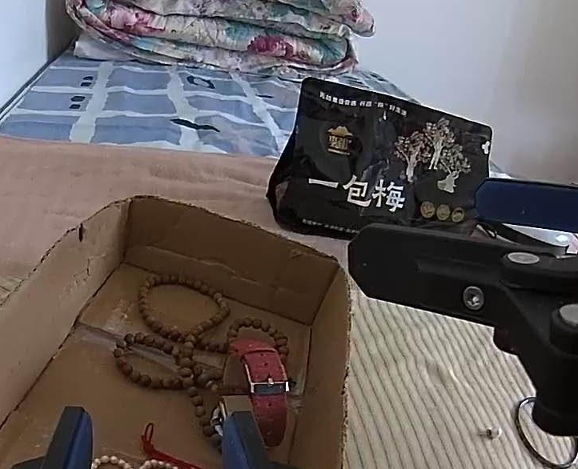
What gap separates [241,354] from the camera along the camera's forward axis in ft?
0.809

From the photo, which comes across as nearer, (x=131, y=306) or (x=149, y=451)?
(x=149, y=451)

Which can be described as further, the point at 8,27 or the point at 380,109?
the point at 8,27

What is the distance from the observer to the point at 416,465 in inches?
11.19

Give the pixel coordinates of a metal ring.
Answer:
(548, 442)

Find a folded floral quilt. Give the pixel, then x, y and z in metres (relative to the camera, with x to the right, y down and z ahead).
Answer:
(217, 6), at (-0.140, -0.547, 1.091)

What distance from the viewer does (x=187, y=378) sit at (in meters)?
0.276

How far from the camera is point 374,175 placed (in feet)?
1.640

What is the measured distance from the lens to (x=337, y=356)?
0.279m

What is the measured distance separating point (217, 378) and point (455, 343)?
0.224m

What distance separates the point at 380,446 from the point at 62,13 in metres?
1.242

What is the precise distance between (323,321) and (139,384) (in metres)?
0.130

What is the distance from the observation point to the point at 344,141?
1.589ft

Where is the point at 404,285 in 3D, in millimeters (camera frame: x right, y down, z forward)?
(28, 11, 116)

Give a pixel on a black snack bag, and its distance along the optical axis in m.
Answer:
(379,174), 0.502 m

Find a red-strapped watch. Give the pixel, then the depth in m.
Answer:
[260, 382], 0.233 m

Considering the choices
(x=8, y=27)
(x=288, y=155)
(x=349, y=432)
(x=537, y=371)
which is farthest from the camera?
(x=8, y=27)

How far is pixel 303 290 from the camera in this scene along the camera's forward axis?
1.174ft

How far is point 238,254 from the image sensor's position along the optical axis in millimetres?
357

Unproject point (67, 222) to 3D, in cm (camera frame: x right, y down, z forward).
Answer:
(-19.6, -1.3, 41.2)

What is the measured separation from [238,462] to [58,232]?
1.183 ft
